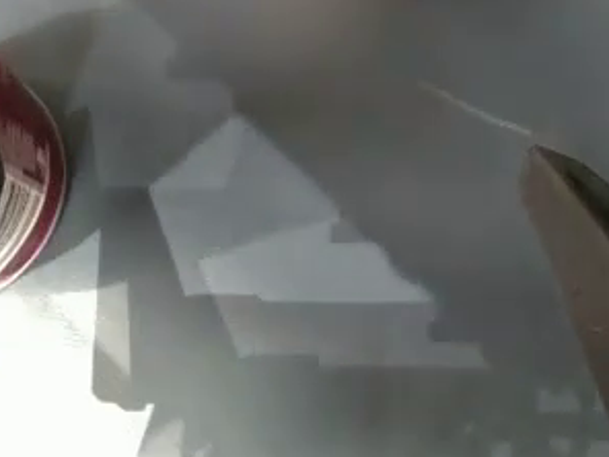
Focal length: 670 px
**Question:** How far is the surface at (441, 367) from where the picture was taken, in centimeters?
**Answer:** 19.3

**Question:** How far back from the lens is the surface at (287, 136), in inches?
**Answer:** 7.8

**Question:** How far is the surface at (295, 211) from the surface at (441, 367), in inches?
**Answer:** 2.3

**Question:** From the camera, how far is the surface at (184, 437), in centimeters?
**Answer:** 18.4

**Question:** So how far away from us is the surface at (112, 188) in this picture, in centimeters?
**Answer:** 19.2

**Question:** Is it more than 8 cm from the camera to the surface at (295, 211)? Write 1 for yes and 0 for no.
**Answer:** 1

